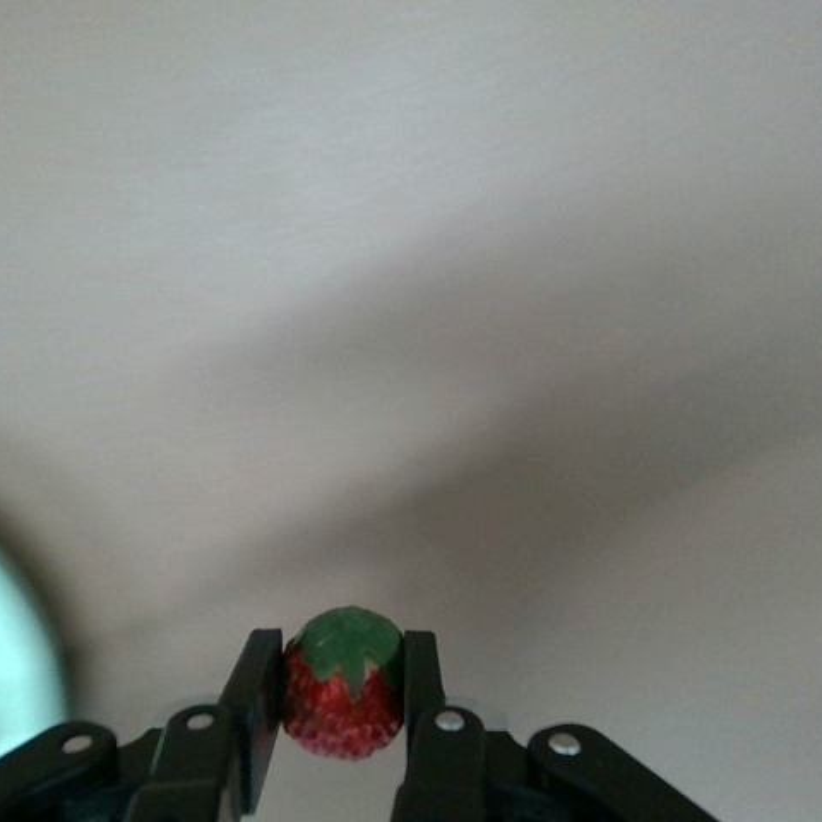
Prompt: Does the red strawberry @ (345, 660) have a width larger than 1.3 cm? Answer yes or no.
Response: yes

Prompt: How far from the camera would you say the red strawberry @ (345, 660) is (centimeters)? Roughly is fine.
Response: 14

